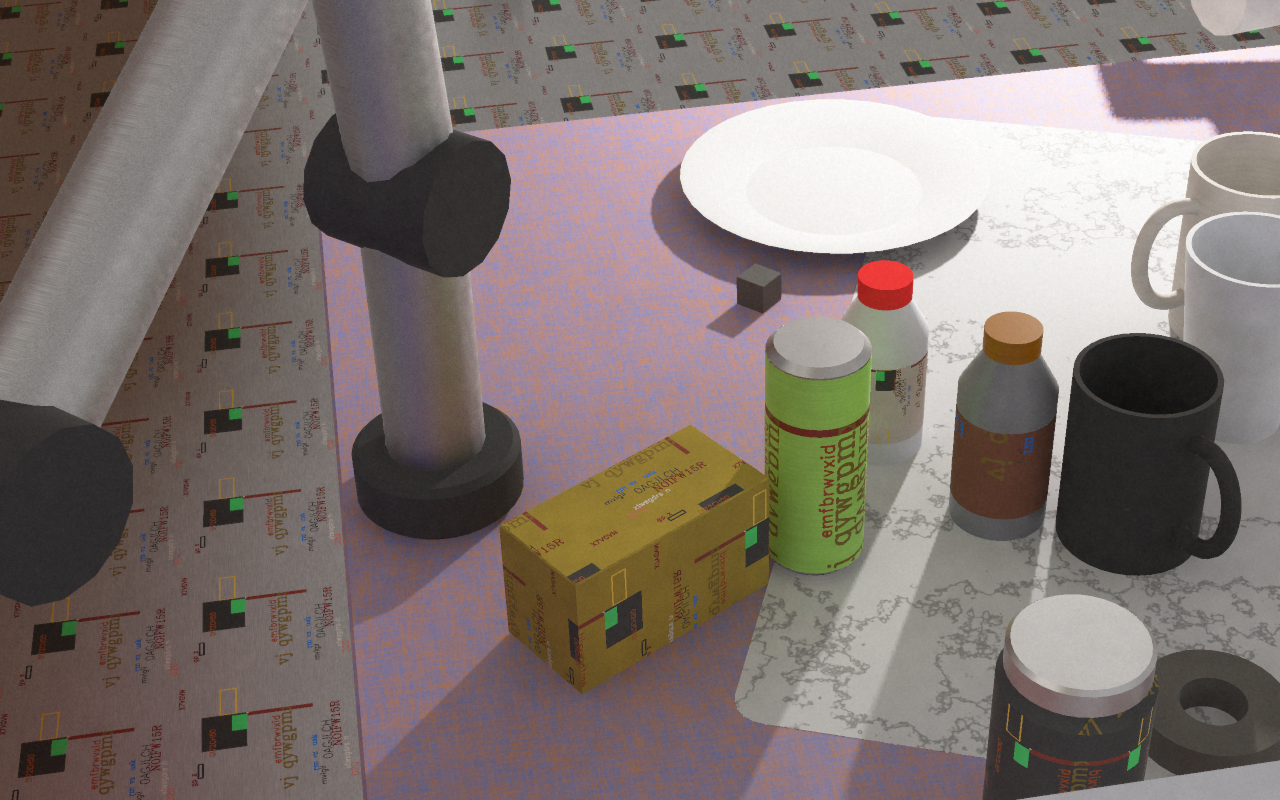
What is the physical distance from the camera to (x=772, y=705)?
3.285 ft

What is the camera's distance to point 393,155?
3.238 feet

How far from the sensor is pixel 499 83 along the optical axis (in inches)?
140.88

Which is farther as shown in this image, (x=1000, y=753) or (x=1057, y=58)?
(x=1057, y=58)

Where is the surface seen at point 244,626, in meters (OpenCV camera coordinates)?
(-0.474, 0.272, 2.454)

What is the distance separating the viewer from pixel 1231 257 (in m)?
1.16

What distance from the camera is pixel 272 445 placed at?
2745 mm

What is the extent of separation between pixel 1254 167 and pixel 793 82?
2353 mm

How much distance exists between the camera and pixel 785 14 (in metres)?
3.77

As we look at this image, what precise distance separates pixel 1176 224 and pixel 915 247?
0.576 feet

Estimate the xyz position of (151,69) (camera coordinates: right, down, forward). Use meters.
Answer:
(-0.194, -0.131, 0.812)

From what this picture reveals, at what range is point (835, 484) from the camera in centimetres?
103.9

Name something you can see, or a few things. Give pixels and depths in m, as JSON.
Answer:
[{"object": "jar", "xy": [1071, 699], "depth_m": 0.794}, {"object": "bottle", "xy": [892, 359], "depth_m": 1.110}]

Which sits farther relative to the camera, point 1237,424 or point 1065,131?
point 1065,131

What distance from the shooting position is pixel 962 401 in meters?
1.06

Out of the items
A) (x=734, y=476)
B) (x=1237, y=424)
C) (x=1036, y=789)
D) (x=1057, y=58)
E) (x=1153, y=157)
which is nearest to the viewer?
(x=1036, y=789)

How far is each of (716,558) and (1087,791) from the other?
538mm

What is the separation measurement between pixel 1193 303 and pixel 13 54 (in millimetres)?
3035
